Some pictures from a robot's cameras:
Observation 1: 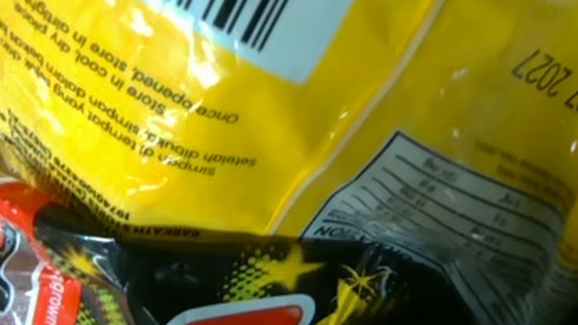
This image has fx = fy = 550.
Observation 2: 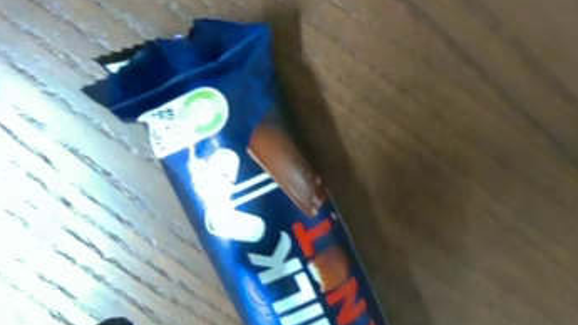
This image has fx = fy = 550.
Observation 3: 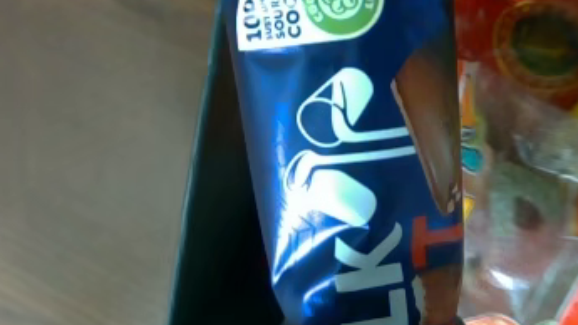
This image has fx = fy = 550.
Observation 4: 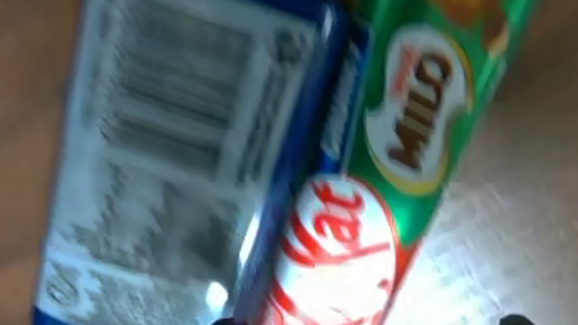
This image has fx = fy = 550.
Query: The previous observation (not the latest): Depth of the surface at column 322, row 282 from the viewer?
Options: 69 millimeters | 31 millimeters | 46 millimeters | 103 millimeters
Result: 69 millimeters
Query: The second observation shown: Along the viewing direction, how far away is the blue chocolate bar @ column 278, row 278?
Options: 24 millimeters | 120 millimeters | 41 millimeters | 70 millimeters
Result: 120 millimeters
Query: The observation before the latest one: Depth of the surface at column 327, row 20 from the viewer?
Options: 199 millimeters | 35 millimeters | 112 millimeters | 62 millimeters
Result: 62 millimeters
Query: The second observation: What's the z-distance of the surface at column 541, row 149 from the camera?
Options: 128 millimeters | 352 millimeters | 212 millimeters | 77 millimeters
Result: 128 millimeters
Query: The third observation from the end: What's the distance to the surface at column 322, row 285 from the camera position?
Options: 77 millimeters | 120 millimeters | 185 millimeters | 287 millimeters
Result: 120 millimeters
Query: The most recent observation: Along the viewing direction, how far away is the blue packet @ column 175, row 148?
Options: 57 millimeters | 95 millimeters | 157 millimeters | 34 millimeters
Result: 95 millimeters
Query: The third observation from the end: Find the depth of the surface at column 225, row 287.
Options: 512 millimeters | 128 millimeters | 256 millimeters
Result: 128 millimeters
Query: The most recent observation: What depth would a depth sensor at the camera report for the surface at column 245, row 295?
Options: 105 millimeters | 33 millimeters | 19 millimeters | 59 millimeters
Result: 105 millimeters
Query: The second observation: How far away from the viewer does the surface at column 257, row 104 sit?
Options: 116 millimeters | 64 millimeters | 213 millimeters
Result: 116 millimeters
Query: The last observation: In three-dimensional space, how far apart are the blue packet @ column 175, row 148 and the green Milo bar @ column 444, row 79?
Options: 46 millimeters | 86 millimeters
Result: 46 millimeters
